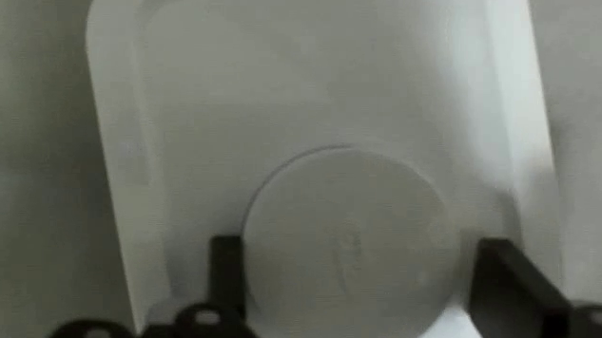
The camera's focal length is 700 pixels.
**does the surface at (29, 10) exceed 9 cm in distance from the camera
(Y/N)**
Y

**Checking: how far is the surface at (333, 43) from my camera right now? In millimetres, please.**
Estimated at 178 mm.

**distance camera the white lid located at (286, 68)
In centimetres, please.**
17.8 cm.

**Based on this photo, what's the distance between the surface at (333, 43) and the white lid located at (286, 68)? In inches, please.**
I'd say 0.5 in.

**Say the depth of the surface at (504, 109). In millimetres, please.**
Looks like 181 mm.

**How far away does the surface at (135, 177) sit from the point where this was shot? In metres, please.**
The depth is 0.175 m.

